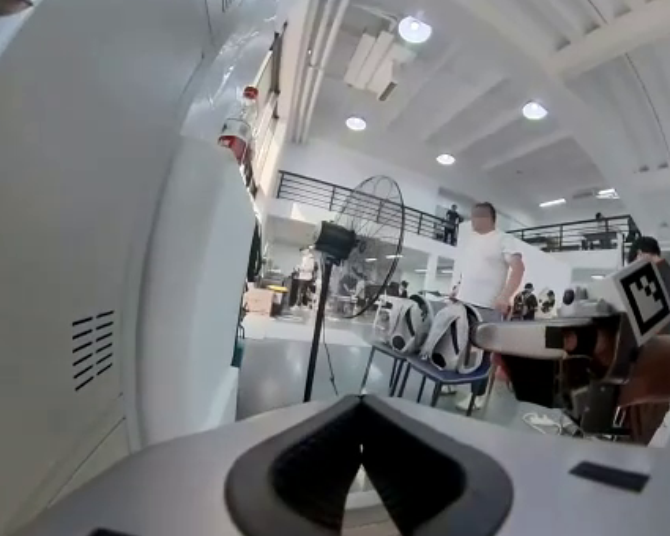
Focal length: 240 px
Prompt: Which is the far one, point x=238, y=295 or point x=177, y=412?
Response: point x=238, y=295

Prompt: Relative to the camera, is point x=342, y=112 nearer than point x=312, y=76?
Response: no

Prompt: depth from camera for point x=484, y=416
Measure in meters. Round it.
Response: 1.5 metres

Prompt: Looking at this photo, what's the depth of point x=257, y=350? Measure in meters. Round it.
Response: 2.4 metres

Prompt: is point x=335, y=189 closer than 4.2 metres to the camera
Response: no

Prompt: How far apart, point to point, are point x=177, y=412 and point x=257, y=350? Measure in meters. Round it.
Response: 2.3 metres

